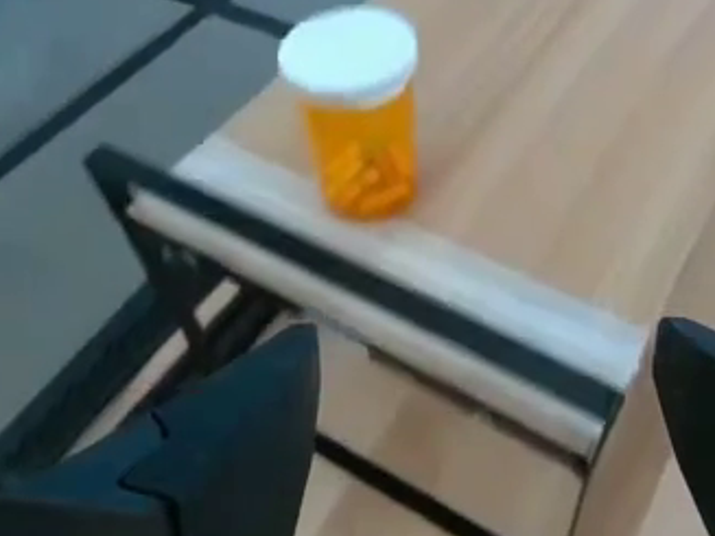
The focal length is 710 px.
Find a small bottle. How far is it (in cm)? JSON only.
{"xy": [348, 55], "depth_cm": 22.8}
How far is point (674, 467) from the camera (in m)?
0.35
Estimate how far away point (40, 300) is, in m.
1.48
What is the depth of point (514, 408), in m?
0.22
